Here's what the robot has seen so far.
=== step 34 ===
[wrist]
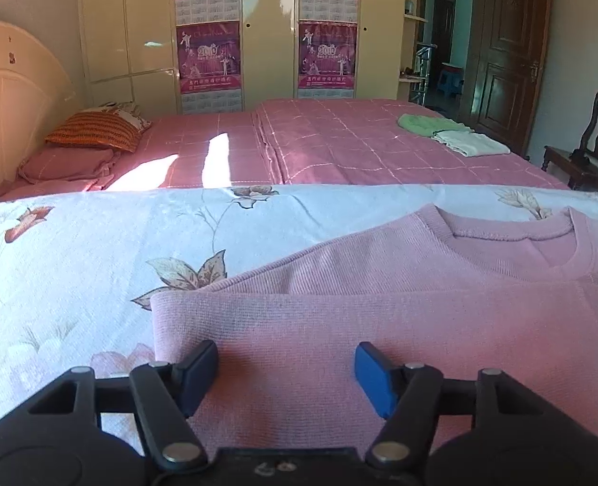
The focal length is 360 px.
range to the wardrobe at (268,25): 192.7 cm
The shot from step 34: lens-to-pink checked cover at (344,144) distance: 115.1 cm
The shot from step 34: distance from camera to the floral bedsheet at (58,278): 19.1 cm
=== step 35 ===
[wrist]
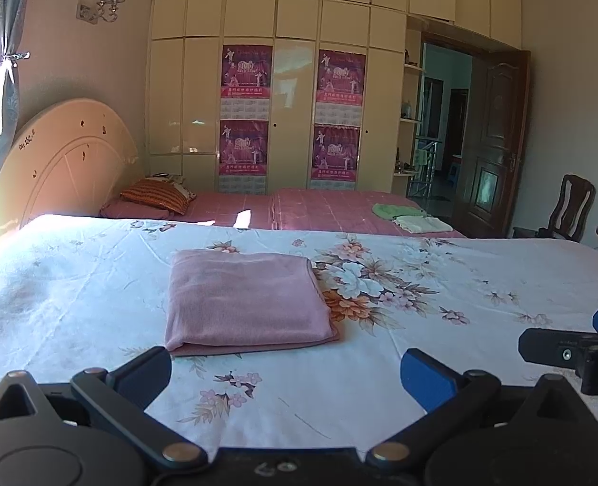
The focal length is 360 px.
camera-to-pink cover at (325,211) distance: 200.0 cm
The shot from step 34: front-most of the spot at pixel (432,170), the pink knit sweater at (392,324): The pink knit sweater at (392,324)
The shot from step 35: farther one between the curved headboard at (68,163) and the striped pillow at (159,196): The striped pillow
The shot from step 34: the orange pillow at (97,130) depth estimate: 122.3 cm
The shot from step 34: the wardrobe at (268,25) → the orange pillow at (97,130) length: 130.4 cm
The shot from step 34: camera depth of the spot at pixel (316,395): 14.0 cm
